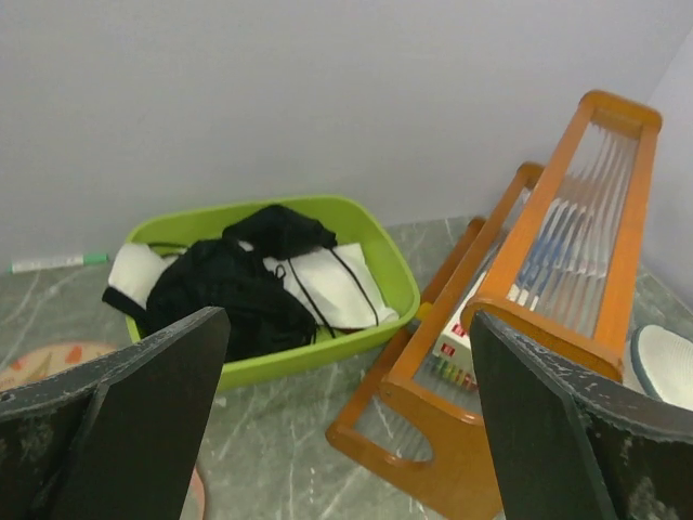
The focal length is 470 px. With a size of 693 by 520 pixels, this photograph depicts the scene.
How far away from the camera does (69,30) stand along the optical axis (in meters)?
0.501

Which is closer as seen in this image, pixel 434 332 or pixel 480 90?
pixel 434 332

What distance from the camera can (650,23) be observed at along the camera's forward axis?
72.9 centimetres

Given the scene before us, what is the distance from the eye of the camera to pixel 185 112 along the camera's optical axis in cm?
59.8

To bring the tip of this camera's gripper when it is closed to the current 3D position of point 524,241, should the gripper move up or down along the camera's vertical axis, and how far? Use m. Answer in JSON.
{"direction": "up", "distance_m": 0.034}

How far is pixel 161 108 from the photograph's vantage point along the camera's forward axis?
585mm

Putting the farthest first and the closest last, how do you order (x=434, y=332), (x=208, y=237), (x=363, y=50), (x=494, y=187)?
1. (x=494, y=187)
2. (x=208, y=237)
3. (x=363, y=50)
4. (x=434, y=332)

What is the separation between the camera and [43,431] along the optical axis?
0.222 feet

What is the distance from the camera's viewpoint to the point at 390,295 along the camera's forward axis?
2.187ft

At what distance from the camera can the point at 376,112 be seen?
68.6cm

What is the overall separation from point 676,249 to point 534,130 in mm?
353

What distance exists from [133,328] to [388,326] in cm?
28.9

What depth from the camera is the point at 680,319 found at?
76.1cm

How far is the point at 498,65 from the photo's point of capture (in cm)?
69.6

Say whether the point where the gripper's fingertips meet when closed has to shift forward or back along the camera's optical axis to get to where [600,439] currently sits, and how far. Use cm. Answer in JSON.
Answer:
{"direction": "back", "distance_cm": 8.3}

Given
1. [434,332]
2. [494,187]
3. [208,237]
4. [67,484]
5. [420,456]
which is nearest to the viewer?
[67,484]

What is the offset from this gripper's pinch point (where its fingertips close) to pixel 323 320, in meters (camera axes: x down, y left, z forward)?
(0.059, 0.030, 0.456)

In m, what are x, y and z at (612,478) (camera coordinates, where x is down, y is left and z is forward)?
(0.030, -0.037, 0.063)

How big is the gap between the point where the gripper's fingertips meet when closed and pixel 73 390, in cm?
8.3

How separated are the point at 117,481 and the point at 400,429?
507 mm

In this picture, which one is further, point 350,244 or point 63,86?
point 350,244

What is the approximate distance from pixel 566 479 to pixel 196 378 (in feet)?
0.302

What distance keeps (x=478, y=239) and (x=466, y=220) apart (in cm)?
30.7

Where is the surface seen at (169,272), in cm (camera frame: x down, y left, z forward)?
(1.4, 19.9, 53.6)

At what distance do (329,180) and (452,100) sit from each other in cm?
22.5

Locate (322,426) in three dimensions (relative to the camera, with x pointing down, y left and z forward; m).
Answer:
(0.196, 0.028, 0.550)

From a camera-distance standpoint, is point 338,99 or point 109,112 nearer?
point 109,112
